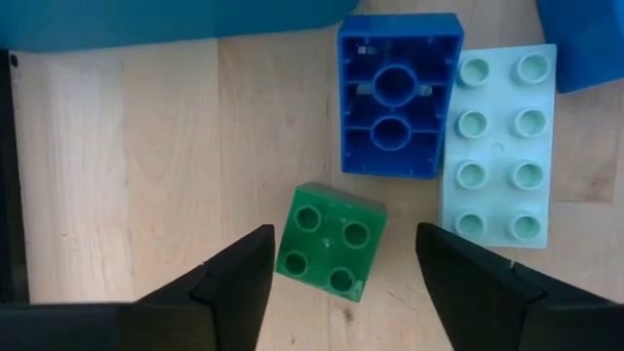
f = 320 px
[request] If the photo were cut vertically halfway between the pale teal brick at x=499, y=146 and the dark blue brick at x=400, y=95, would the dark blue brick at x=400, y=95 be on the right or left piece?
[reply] left
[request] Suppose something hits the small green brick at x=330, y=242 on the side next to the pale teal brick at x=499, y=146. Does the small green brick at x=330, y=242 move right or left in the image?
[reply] left
